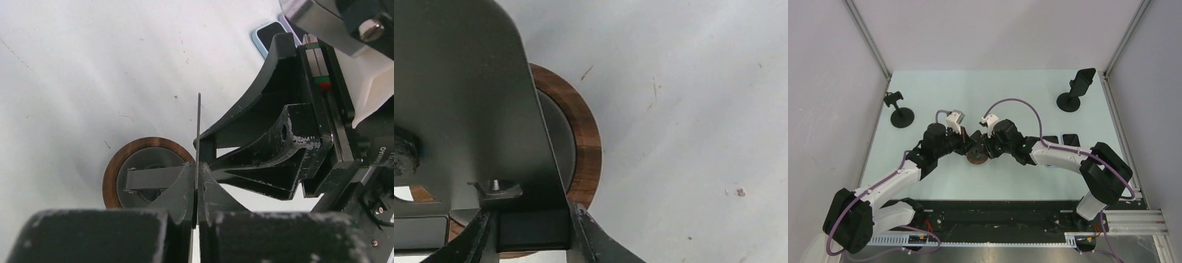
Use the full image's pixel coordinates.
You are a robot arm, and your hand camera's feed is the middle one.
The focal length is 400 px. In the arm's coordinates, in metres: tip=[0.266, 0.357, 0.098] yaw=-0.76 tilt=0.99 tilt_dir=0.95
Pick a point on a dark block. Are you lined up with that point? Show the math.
Dark block: pixel (533, 229)
Going straight down, the gripper lands at: (534, 212)
Offset right in the image ≈ 0.002 m
Offset up in the image ≈ -0.005 m
Image right, in the arm's axes = (cos(yaw), sin(yaw)) = (cos(-0.76), sin(-0.76)) = (0.725, -0.689)
Image up, in the arm's axes = (-sin(yaw), cos(yaw)) = (0.689, 0.725)
Move = offset right * image right + offset up * image up = 0.002 * (0.725, -0.689) + (-0.005) * (0.689, 0.725) = (-0.002, -0.005) m
New position = tip + move = (0.266, 0.357) + (-0.002, -0.005) = (0.264, 0.352) m
Length of the move = sqrt((-0.002)^2 + (-0.005)^2) = 0.005 m
Lined up (within 0.02 m)? 0.005 < 0.02, so yes
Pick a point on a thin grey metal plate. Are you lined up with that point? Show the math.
Thin grey metal plate: pixel (410, 53)
Going straight down, the gripper lands at: (534, 212)
Offset right in the image ≈ -0.005 m
Offset up in the image ≈ 0.031 m
Image right, in the arm's axes = (cos(yaw), sin(yaw)) = (cos(-0.76), sin(-0.76)) = (0.725, -0.689)
Image up, in the arm's axes = (-sin(yaw), cos(yaw)) = (0.689, 0.725)
Move = offset right * image right + offset up * image up = -0.005 * (0.725, -0.689) + 0.031 * (0.689, 0.725) = (0.018, 0.026) m
New position = tip + move = (0.266, 0.357) + (0.018, 0.026) = (0.284, 0.383) m
Length of the move = sqrt(0.018^2 + 0.026^2) = 0.032 m
Lined up (within 0.02 m)? 0.032 >= 0.02, so no
